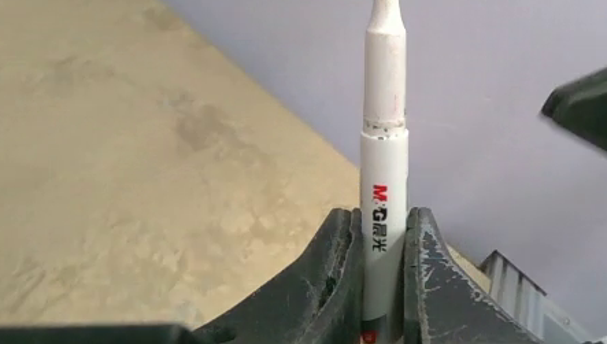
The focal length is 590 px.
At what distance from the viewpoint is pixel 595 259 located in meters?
0.77

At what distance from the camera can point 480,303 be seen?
8.7 centimetres

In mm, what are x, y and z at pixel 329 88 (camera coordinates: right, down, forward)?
(38, -115, 815)

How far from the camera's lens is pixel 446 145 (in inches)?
30.94

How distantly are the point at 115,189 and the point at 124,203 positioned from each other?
1.6 cm

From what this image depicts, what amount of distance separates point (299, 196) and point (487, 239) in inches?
11.83

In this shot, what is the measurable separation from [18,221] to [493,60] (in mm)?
530

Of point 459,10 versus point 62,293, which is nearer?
point 62,293

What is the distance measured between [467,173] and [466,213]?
62mm

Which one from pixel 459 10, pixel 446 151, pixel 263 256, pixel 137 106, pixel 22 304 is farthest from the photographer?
pixel 446 151

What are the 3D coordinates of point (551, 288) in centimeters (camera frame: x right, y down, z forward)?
(35.7, 17.0, 81.6)

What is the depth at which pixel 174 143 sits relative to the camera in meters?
0.65

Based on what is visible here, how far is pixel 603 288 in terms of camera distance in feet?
2.58

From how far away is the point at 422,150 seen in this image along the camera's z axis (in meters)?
0.80

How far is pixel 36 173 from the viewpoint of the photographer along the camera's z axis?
534 mm

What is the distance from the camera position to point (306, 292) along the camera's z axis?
93 mm

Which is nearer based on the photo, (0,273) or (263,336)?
(263,336)

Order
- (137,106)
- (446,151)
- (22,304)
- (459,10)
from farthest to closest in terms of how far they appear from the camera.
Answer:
(446,151) → (459,10) → (137,106) → (22,304)

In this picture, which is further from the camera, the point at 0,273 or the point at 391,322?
the point at 0,273

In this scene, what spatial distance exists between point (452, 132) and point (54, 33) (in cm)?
47.8

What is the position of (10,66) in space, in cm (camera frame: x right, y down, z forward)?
(-26.5, -9.9, 59.6)

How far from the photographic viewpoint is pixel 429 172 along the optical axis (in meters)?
0.81

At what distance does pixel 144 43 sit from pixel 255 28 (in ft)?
0.51
